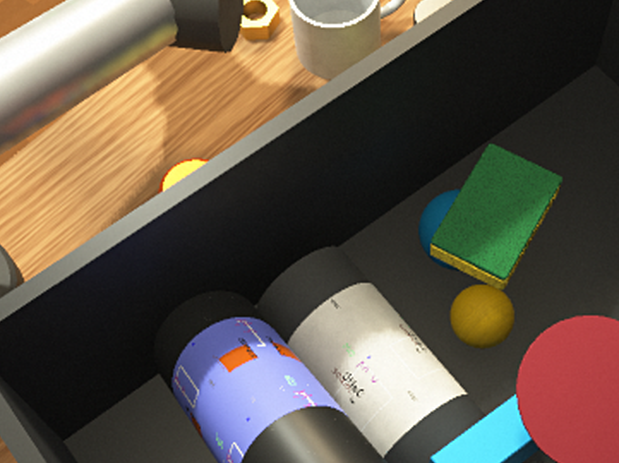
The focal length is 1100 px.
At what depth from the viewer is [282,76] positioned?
3.377ft

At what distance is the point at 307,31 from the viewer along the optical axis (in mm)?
971

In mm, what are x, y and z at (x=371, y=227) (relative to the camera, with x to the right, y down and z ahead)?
(53, -4, 948)

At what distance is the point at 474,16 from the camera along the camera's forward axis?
790 mm

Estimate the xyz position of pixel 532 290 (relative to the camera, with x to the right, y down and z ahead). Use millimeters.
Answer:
(186, 49, 911)

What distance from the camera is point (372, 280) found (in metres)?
0.926

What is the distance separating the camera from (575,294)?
906mm

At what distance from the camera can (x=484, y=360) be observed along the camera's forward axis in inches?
34.88

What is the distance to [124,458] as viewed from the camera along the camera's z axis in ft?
2.860

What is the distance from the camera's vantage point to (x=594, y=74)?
3.289 feet
